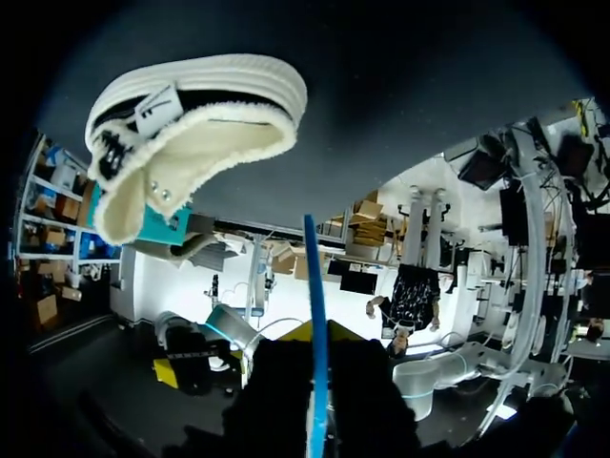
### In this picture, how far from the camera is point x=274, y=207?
Roughly 0.50m

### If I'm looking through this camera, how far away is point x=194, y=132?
Roughly 0.14m

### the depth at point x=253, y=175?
Roughly 0.30m

